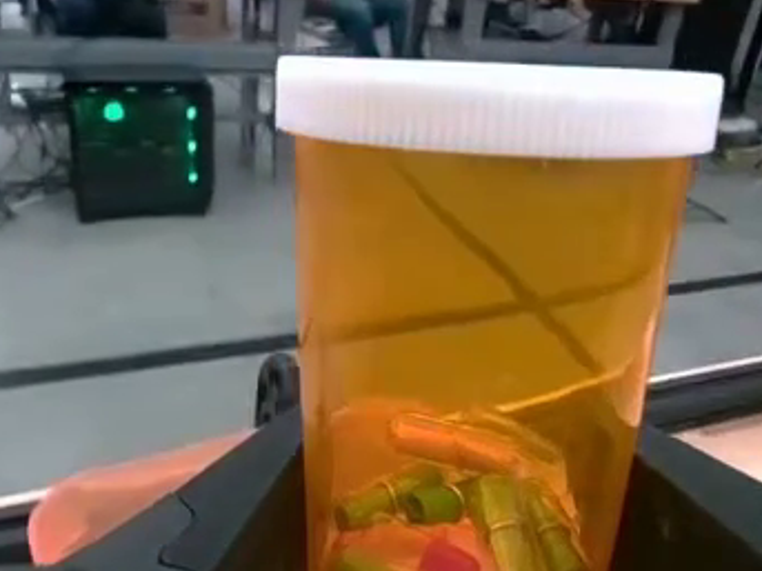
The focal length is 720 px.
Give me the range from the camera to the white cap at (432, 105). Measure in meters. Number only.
0.066
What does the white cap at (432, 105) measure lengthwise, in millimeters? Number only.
45
